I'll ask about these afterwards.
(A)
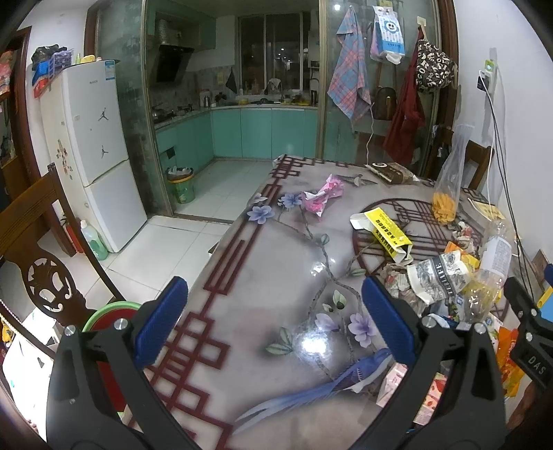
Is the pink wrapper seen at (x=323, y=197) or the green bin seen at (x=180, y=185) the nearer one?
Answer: pink wrapper
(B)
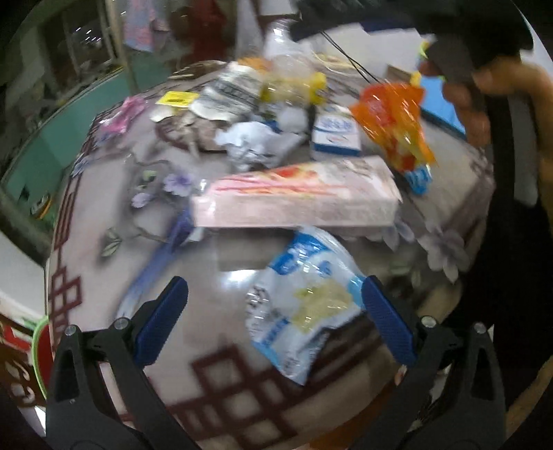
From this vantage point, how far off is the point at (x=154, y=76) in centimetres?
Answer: 88.2
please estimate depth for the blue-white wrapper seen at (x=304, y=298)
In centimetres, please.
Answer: 13.5
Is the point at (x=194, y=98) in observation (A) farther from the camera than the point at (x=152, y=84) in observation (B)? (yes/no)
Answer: yes
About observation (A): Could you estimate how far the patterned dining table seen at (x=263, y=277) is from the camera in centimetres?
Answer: 31.9
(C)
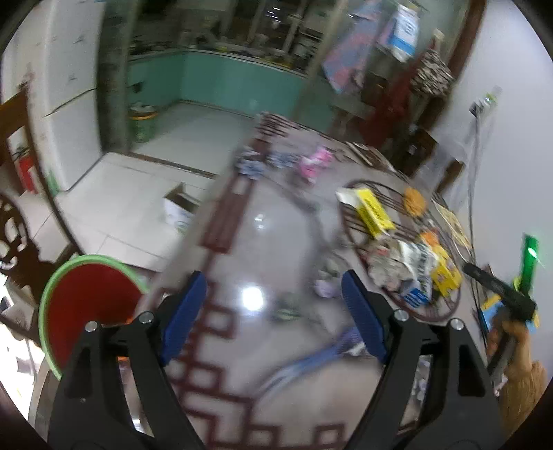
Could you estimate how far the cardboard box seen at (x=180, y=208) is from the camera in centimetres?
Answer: 99.5
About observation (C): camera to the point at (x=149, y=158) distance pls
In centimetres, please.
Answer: 144.7
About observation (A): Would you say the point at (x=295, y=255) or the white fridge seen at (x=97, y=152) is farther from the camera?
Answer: white fridge seen at (x=97, y=152)
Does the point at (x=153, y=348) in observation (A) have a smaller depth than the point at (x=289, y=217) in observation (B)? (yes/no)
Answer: yes
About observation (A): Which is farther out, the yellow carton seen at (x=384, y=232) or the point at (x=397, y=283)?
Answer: yellow carton seen at (x=384, y=232)
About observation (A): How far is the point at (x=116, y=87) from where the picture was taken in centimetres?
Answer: 101.2
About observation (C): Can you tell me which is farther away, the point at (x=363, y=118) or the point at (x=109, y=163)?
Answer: point at (x=109, y=163)
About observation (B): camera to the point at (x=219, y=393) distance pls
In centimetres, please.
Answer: 11.1
